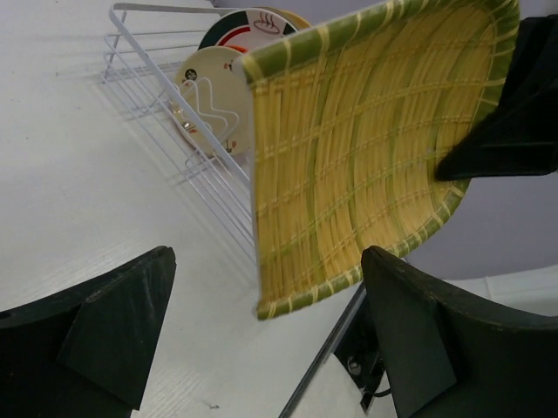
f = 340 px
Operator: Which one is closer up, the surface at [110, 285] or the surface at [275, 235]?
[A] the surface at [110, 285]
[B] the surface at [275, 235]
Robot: [A] the surface at [110, 285]
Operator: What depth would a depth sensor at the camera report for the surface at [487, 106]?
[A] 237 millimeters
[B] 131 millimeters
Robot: [A] 237 millimeters
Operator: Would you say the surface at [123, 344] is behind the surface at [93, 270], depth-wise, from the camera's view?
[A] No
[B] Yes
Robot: [A] No
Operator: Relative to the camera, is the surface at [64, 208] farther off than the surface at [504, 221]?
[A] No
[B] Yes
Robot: [A] No
